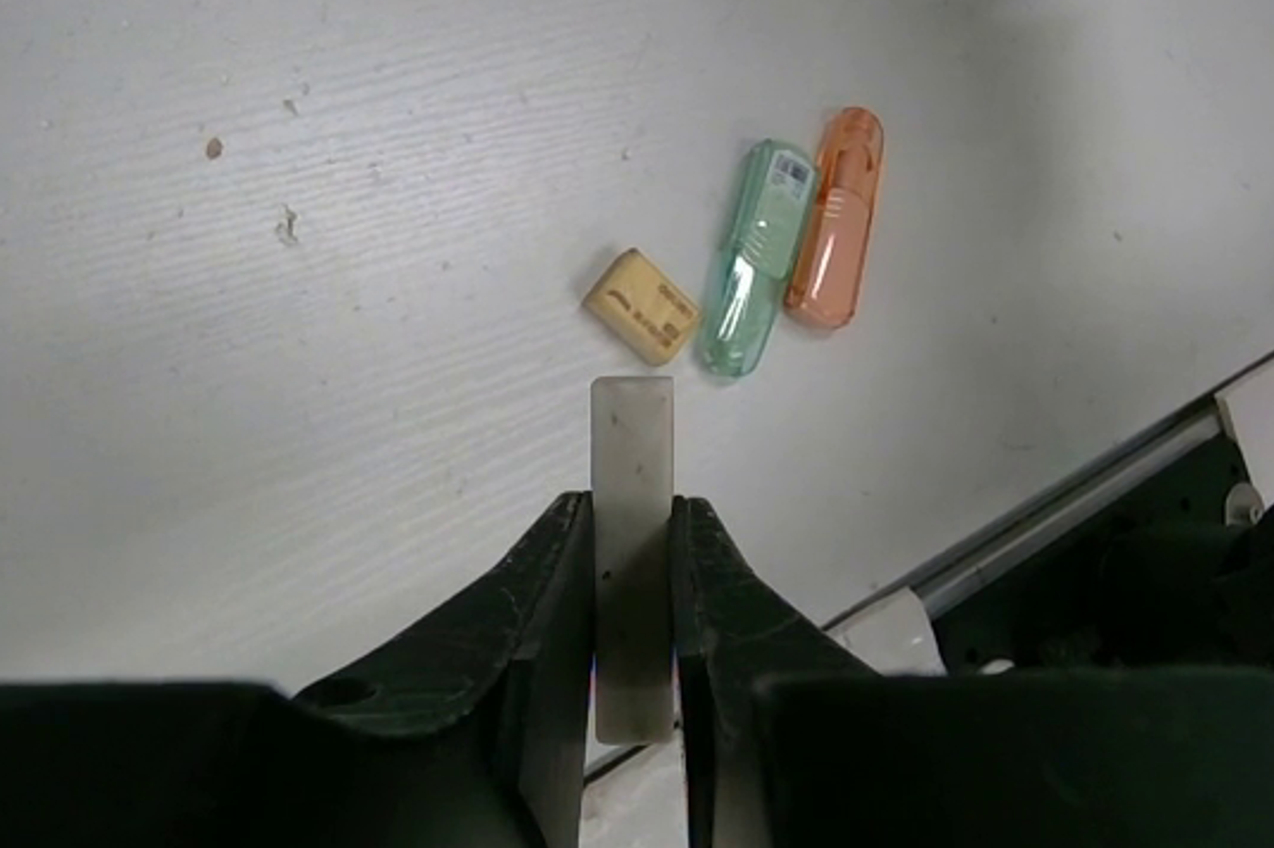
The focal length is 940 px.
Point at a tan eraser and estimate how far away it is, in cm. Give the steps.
Pixel: (644, 306)
Edges: (603, 271), (686, 346)
Apparent size = sqrt((686 - 603)^2 + (346 - 271)^2) = 112 px
Actual size: about 3.6 cm
Distance from the camera = focal length * actual size / apparent size = 940 * 3.6 / 112 = 30.2 cm
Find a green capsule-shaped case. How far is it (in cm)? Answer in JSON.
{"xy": [751, 258], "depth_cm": 31.5}
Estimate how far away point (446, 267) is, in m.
0.28
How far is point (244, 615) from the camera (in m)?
0.25
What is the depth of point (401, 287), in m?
0.27
